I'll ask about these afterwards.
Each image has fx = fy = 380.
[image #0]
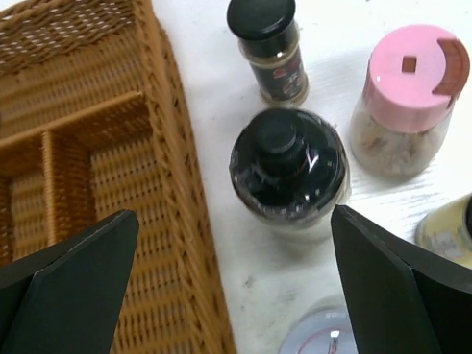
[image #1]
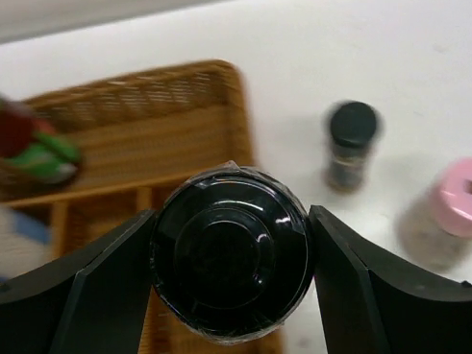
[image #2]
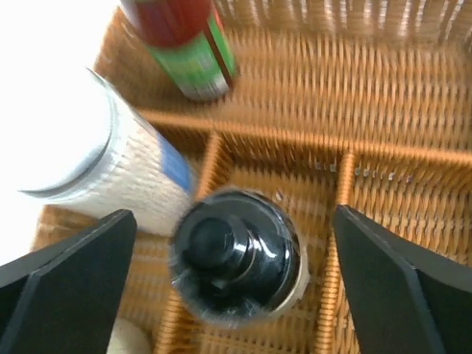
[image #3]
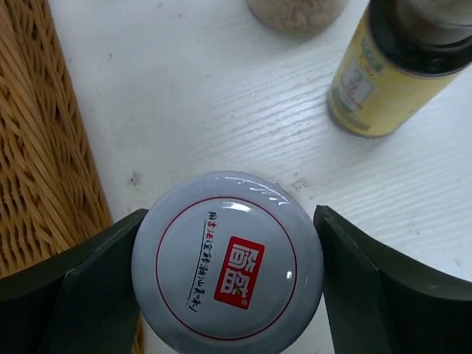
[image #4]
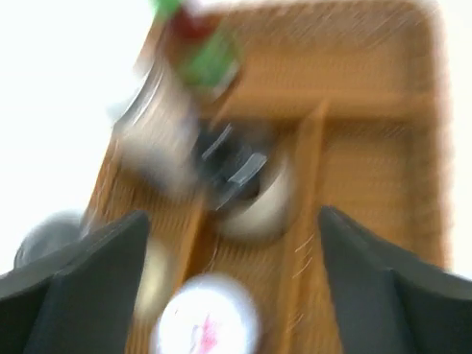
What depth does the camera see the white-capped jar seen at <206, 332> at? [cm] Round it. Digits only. 22
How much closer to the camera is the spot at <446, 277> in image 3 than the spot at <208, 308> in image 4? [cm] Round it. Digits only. 15
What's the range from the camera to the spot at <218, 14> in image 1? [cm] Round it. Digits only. 50
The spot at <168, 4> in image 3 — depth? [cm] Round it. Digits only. 23
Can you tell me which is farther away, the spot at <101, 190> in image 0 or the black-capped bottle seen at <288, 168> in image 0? spot at <101, 190> in image 0
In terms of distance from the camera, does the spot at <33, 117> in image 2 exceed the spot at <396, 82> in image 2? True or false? False.
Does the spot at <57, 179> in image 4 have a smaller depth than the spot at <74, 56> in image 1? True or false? True.
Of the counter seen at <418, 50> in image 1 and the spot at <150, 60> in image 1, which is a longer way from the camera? spot at <150, 60> in image 1
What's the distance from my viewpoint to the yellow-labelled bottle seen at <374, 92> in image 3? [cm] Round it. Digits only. 14
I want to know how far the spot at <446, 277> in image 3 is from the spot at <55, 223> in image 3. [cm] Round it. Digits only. 15
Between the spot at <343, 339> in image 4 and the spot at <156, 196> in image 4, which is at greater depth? spot at <156, 196> in image 4
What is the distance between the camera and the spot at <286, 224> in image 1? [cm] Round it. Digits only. 13
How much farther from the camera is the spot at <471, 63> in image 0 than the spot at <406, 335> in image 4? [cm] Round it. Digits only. 21
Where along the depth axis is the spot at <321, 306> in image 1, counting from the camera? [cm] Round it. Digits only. 13
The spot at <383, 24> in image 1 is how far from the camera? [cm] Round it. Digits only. 44
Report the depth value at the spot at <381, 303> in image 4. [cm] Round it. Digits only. 8
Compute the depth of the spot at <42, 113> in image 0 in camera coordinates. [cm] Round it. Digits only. 37
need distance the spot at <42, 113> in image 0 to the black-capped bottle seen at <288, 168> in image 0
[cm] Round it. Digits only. 29
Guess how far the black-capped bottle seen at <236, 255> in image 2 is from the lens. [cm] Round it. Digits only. 14
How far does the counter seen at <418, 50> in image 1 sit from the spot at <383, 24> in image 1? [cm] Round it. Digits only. 6
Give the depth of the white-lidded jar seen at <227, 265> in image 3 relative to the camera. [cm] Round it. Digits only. 11
